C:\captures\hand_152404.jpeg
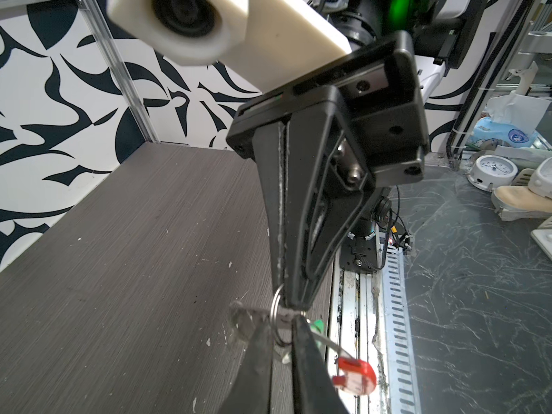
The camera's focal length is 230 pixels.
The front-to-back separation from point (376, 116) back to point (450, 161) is 20.6 inches.
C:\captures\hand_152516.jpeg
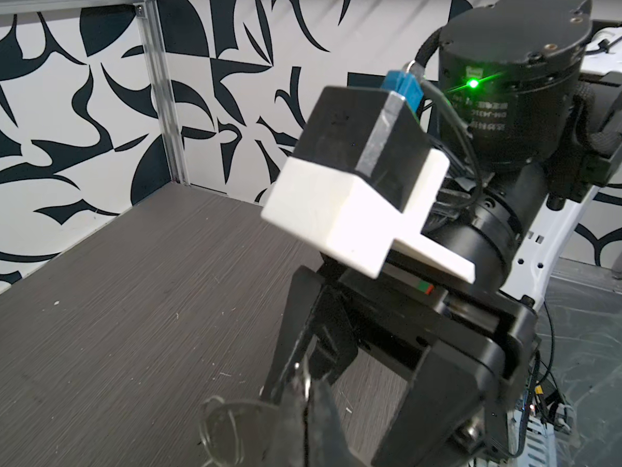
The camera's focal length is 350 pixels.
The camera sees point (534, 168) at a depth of 7.7 inches.
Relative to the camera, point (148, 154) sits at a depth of 34.1 inches.
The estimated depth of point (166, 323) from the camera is 21.9 inches.
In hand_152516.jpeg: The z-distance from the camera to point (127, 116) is 30.8 inches.
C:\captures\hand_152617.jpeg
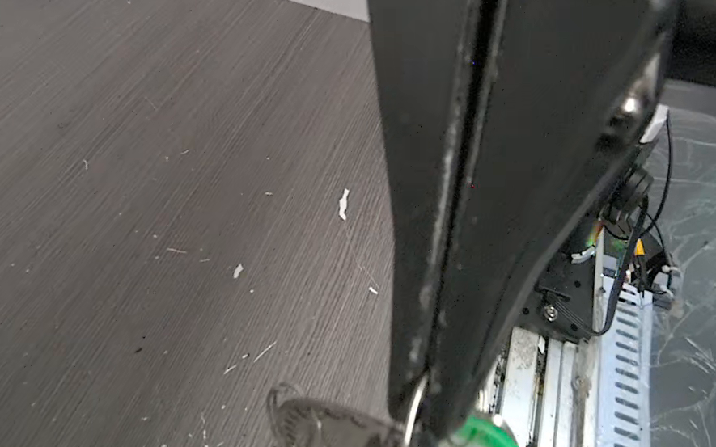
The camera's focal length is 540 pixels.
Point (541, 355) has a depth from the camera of 17.2 inches.
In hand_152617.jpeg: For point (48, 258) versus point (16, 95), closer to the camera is point (48, 258).
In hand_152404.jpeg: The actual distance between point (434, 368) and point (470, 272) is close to 7.6 inches.
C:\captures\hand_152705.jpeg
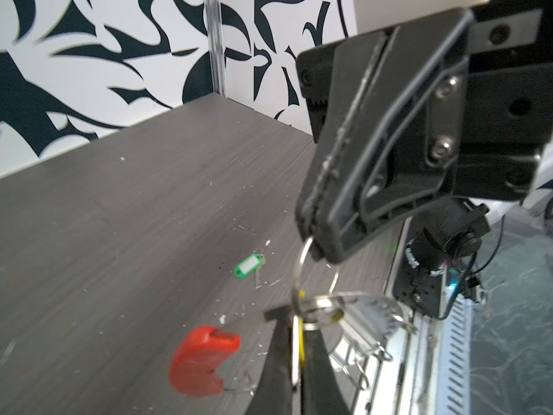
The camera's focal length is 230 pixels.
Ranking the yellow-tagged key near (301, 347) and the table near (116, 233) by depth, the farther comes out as the table.
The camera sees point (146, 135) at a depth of 24.6 inches.
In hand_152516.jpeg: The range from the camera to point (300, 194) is 4.3 inches.
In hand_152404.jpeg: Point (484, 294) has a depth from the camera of 15.8 inches.
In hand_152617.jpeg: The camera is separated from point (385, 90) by 3.3 inches.
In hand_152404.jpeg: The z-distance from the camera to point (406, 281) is 16.9 inches.
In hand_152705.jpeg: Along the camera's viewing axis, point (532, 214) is 20.2 inches out.
